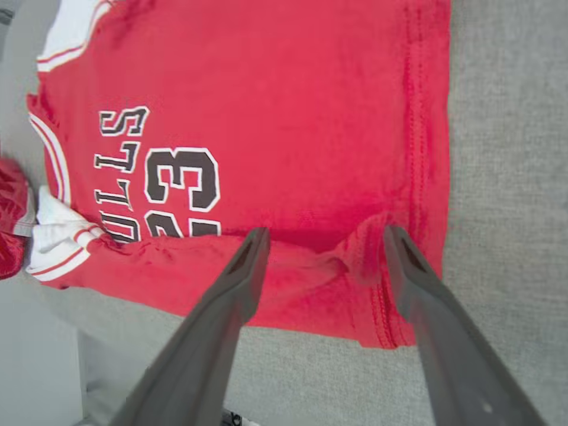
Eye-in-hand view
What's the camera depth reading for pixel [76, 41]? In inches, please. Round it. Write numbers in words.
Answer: Ten inches.
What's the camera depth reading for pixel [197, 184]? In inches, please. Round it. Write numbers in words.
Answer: Eight inches.
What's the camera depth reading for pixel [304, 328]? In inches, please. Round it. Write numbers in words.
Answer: Six inches.
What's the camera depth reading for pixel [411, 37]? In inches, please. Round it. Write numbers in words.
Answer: Four inches.
